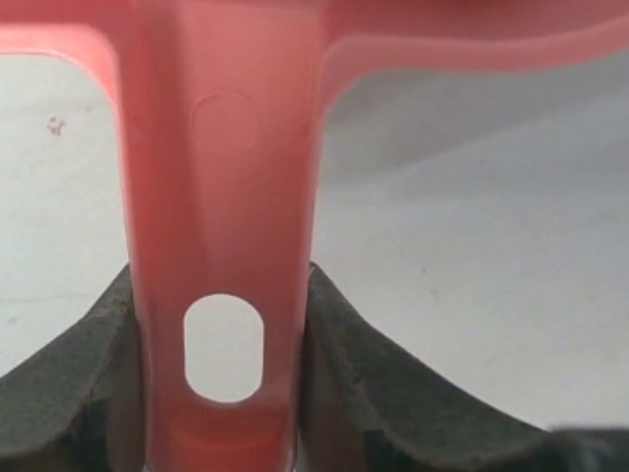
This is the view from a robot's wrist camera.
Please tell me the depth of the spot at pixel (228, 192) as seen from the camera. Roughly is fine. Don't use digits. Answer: Ten centimetres.
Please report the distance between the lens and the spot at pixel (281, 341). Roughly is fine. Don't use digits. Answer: Twelve centimetres.
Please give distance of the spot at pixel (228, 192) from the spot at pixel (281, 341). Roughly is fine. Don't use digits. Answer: Three centimetres.
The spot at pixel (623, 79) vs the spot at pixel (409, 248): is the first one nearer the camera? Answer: Yes.
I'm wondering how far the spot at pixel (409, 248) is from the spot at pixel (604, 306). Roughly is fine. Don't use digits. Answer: Five centimetres.
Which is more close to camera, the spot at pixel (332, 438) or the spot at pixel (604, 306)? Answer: The spot at pixel (332, 438).
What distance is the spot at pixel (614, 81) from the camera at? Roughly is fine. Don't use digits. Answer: Fifteen centimetres.
